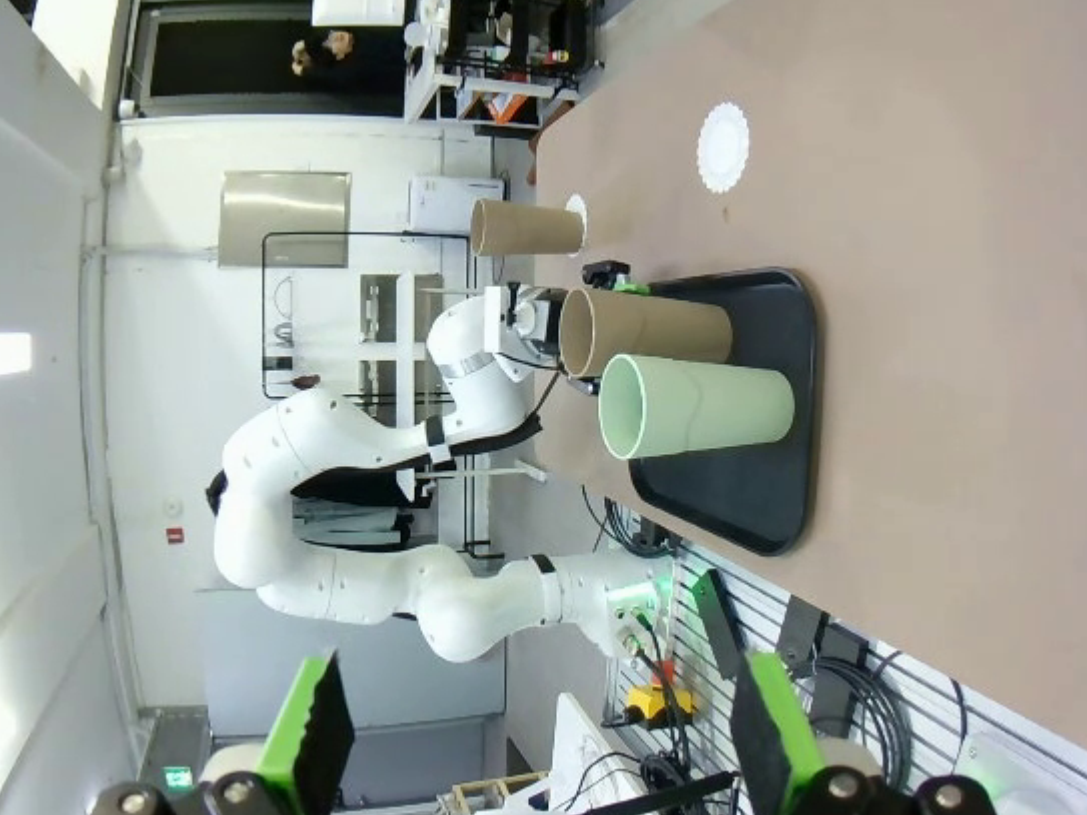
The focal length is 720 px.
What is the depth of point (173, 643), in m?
4.406
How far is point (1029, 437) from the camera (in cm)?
36.4
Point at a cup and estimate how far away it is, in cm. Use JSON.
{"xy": [663, 405], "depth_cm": 55.0}
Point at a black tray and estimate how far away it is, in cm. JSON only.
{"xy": [743, 495], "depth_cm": 68.3}
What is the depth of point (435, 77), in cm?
297.9
